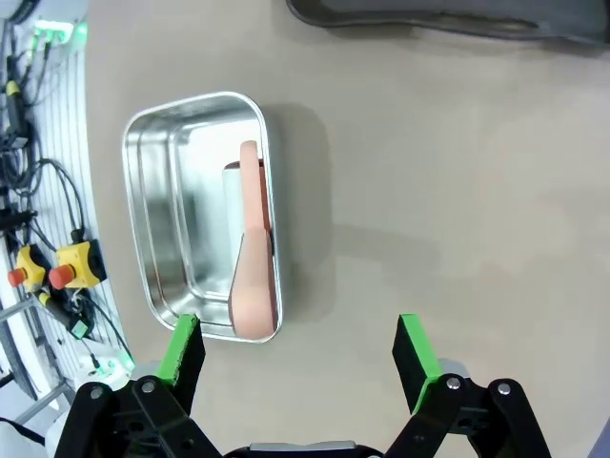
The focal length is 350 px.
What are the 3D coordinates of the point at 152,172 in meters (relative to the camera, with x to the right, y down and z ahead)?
(-0.133, -0.053, 0.277)

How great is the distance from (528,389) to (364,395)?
0.532ft

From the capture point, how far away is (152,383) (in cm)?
9.4

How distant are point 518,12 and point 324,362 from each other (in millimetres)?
340

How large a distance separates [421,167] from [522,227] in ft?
0.305

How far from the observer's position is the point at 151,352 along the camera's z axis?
1.226ft

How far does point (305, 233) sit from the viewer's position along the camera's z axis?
0.921 ft

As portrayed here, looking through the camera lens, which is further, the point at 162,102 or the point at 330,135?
the point at 162,102

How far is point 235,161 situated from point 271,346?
0.176m

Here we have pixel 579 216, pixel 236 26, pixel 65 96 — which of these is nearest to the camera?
pixel 579 216

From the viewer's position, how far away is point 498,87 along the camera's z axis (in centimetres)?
21.1

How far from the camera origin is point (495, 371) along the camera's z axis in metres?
0.263

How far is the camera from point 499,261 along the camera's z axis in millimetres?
242

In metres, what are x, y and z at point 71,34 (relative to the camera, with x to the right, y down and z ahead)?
(-0.423, -0.358, 0.445)

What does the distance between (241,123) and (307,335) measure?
19.2cm

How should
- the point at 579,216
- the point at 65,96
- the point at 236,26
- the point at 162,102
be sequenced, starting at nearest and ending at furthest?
the point at 579,216, the point at 236,26, the point at 162,102, the point at 65,96

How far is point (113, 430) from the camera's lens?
0.274ft

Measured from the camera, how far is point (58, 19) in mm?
396

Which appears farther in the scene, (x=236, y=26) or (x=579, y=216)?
(x=236, y=26)

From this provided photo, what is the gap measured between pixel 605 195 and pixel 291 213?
10.41 inches

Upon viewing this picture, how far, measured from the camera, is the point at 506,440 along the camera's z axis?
0.074 metres

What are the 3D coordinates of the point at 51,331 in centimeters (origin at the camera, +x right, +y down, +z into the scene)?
(-65.5, 25.0, 69.6)

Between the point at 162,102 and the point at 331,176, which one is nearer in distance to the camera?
the point at 331,176
